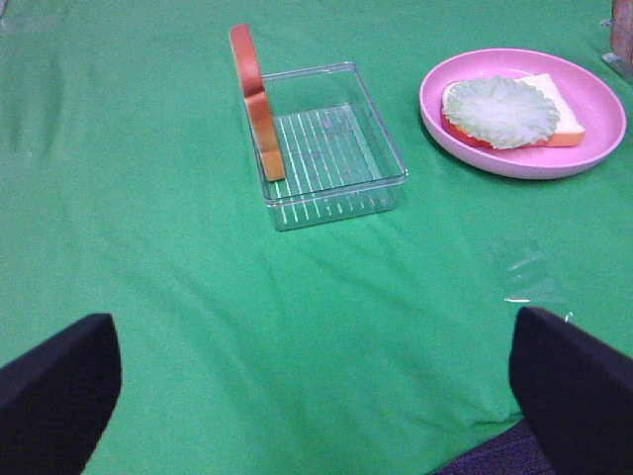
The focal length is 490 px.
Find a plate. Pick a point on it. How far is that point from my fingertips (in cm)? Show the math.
Where the fingertips would meet: pixel (314, 344), depth: about 12.1 cm
Plate: pixel (598, 109), depth: about 53.9 cm
Forward = object depth - fingertip depth = 53.9 - 12.1 = 41.8 cm
Right of the fingertips: about 31.1 cm
Down from the fingertips: about -14.8 cm
Straight-line distance = sqrt(forward^2 + right^2 + down^2) = sqrt(41.8^2 + 31.1^2 + (-14.8)^2) = 54.2 cm
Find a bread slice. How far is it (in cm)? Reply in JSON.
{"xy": [570, 133], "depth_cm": 49.9}
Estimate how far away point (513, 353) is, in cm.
12.0
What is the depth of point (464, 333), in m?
0.39
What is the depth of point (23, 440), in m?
0.08
